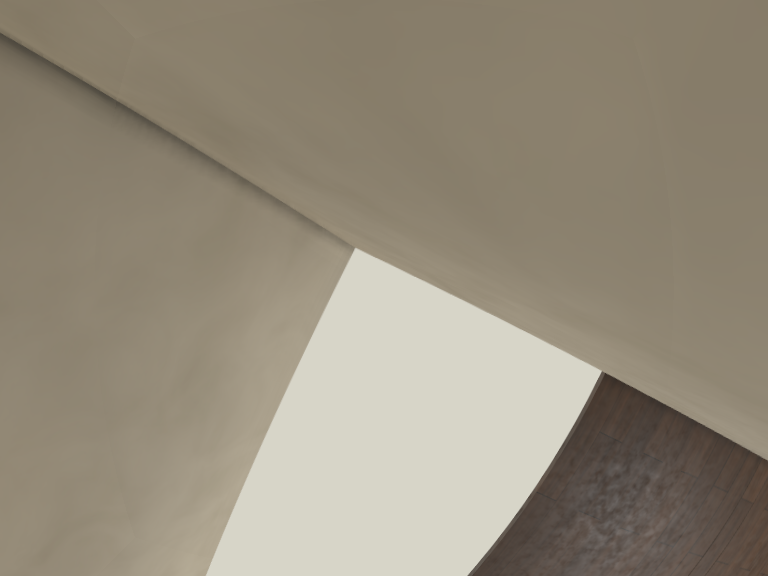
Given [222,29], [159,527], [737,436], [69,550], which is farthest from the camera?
[159,527]

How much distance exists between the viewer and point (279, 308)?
122.6 cm

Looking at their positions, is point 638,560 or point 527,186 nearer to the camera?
point 527,186

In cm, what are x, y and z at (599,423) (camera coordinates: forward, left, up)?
(120.8, -84.5, -53.1)

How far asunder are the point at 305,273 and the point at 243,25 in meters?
1.185

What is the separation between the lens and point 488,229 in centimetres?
26.5

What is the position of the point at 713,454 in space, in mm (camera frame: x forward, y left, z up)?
(1024, -1428, -721)

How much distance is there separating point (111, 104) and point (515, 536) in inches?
72.64

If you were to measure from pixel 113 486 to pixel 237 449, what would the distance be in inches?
25.87

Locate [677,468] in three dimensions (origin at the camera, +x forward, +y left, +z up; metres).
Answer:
(1.073, -1.237, -0.761)

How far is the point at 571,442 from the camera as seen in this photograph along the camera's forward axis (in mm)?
1230

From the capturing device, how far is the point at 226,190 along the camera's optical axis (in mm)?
773

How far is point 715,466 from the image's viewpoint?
1010 millimetres

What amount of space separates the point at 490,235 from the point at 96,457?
101.7 cm

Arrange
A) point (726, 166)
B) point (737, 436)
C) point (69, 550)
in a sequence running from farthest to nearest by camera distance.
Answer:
point (737, 436) → point (69, 550) → point (726, 166)

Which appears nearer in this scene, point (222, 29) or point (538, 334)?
point (222, 29)

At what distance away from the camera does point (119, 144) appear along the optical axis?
48.1 cm

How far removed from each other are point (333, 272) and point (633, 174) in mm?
1410

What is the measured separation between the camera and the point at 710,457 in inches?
40.43

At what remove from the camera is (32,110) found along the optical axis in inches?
12.18

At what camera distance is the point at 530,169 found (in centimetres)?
14.0

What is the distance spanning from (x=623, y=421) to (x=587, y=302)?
125.8cm

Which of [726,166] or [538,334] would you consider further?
[538,334]
